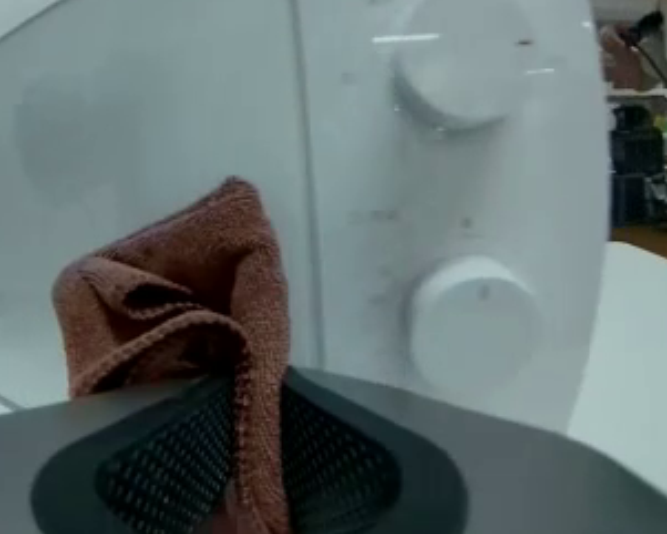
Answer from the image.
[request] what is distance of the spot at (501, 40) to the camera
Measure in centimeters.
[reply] 7.9
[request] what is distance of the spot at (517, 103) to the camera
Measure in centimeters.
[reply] 8.5
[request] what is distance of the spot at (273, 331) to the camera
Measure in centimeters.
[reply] 10.0
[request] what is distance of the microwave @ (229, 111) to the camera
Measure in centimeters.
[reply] 9.8
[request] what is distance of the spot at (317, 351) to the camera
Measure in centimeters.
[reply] 11.7
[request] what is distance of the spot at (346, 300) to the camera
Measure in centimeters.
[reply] 10.9
